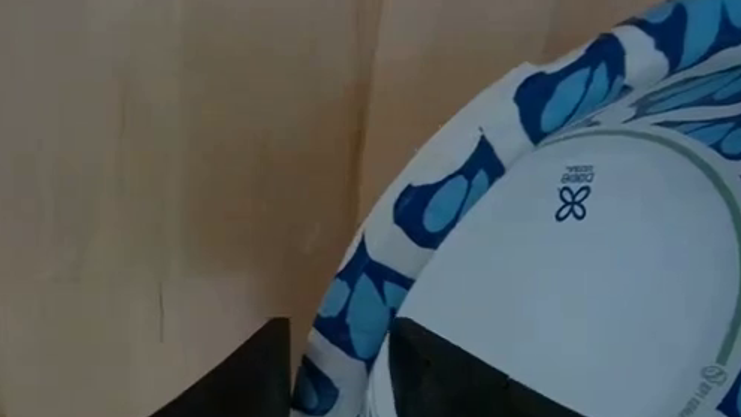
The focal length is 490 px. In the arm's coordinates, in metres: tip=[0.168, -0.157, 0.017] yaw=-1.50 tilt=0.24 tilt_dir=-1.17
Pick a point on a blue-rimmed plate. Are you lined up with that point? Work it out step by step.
Blue-rimmed plate: at (596, 268)
Going straight down, the gripper lands at: (345, 341)
Error right in the image ≈ 0.092 m
Error up in the image ≈ 0.002 m
Image right, in the arm's axes = (cos(yaw), sin(yaw)) = (cos(-1.50), sin(-1.50)) = (0.071, -0.997)
Image up, in the arm's axes = (-sin(yaw), cos(yaw)) = (0.997, 0.071)
Move = error right × image right + error up × image up = 0.092 × (0.071, -0.997) + 0.002 × (0.997, 0.071) = (0.009, -0.092) m
New position = tip + move = (0.168, -0.157) + (0.009, -0.092) = (0.177, -0.249) m
Length of the move = √(0.009² + (-0.092)²) = 0.092 m
Lined up (within 0.02 m)? 0.092 ≥ 0.02, so no
